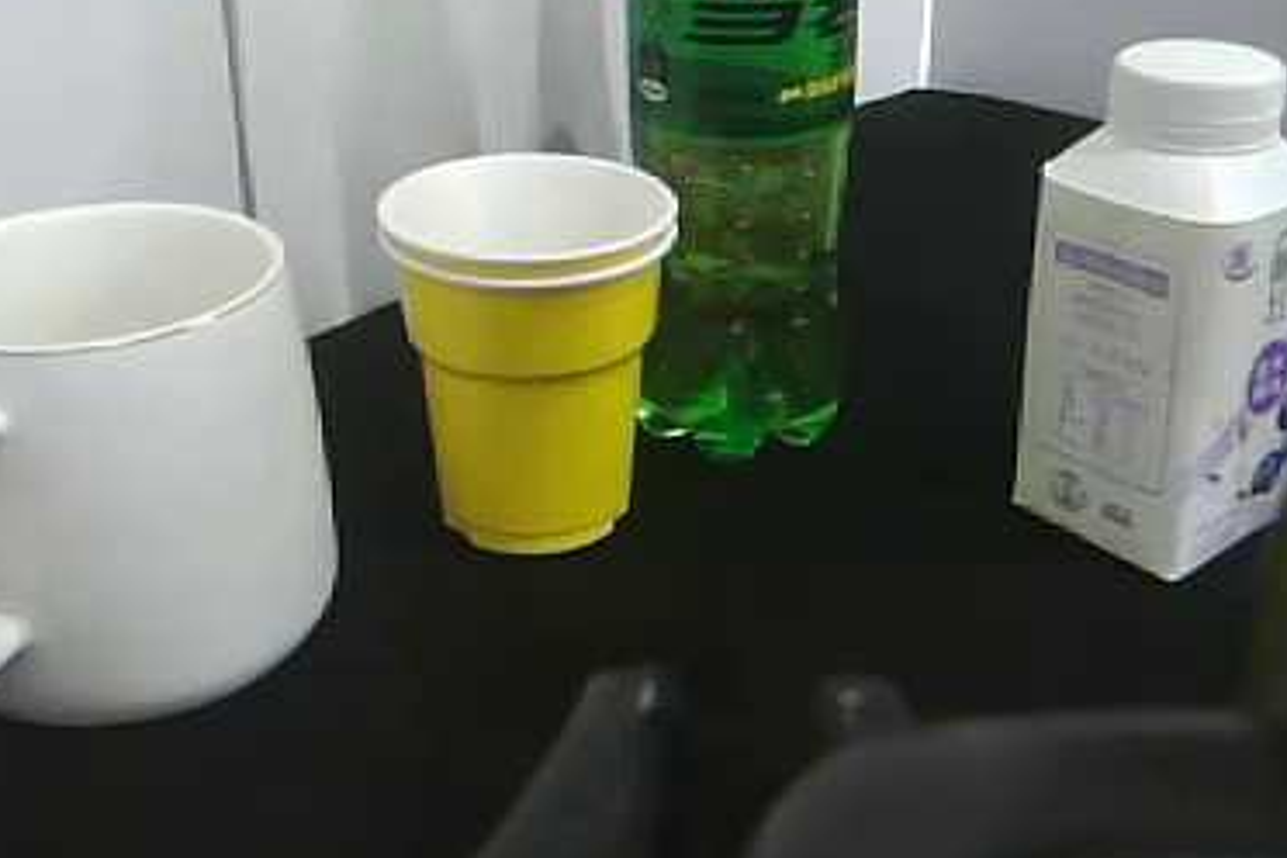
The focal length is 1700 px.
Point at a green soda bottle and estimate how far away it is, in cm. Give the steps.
Pixel: (745, 53)
Endpoints: (627, 13), (856, 13)
Size in the image = 856 - 627 = 229 px
Real size ≈ 5.9 cm
Depth = focal length * real size / size in the image = 1700 * 5.9 / 229 = 43.8 cm
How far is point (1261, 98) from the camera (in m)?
0.386
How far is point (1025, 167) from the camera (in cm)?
72.7
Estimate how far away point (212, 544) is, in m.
0.354
